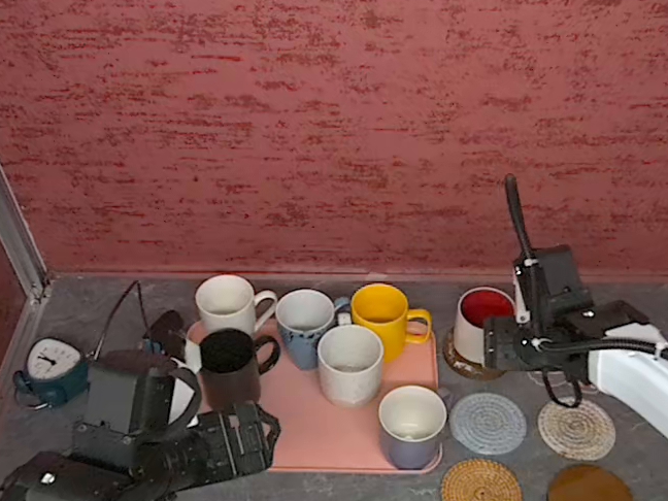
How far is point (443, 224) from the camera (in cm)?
118.1
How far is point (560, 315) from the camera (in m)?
0.732
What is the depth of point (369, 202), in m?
1.146
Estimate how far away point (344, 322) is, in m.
1.072
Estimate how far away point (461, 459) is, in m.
1.016
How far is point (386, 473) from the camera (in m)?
1.017
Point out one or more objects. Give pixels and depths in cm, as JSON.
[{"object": "woven rattan coaster", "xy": [480, 495], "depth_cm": 98.6}, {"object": "white mug", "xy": [225, 300], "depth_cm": 110.6}, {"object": "white speckled blue mug", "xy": [302, 312], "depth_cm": 108.1}]
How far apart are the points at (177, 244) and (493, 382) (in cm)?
56.0
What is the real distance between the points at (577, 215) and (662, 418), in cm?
60.6
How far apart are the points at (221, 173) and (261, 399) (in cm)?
34.0
